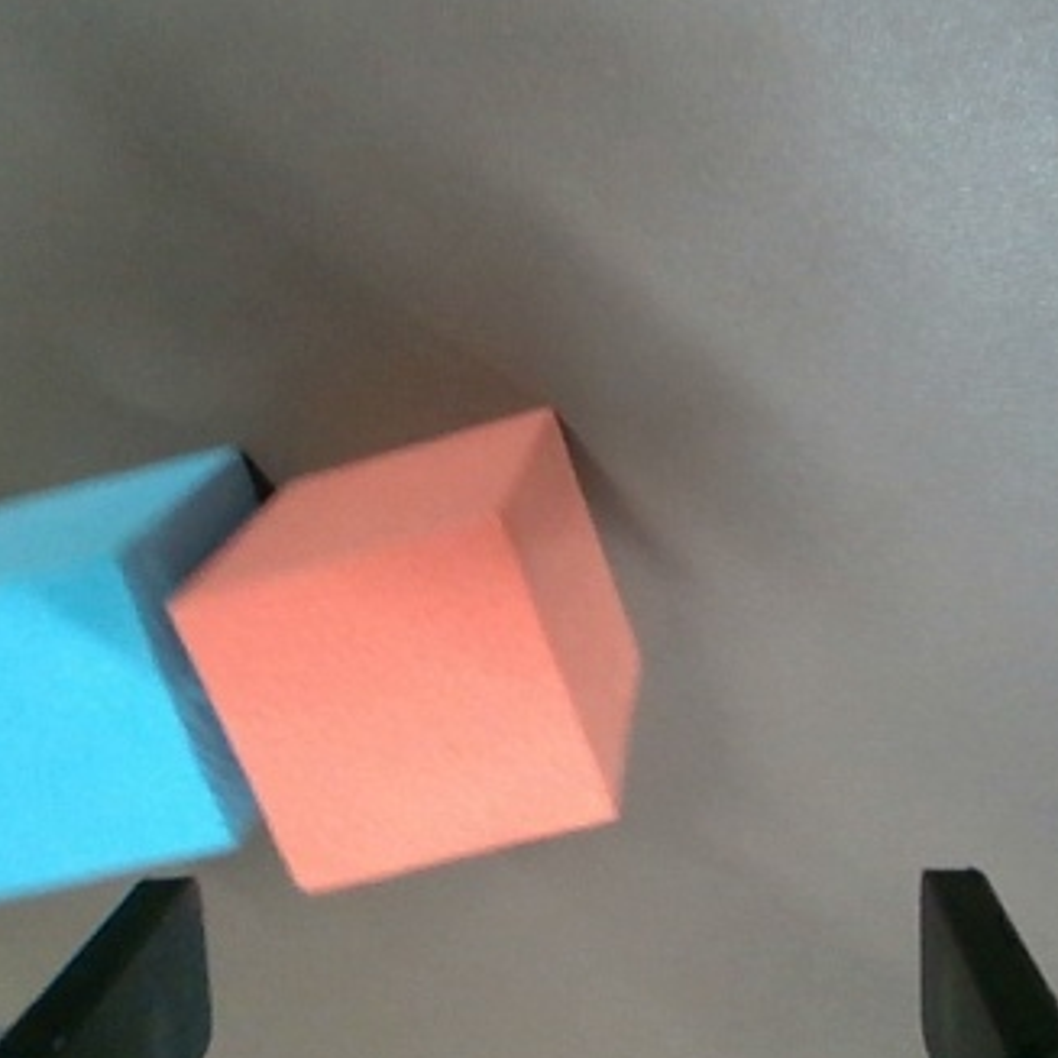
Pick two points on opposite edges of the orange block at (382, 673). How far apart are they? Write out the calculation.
True size ≈ 7.7 cm
Edges: (225, 726), (615, 596)
Size in the image = √((615 − 225)² + (726 − 596)²) = 411 px
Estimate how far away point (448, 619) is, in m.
0.205
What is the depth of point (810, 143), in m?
0.238
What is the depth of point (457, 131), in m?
0.240
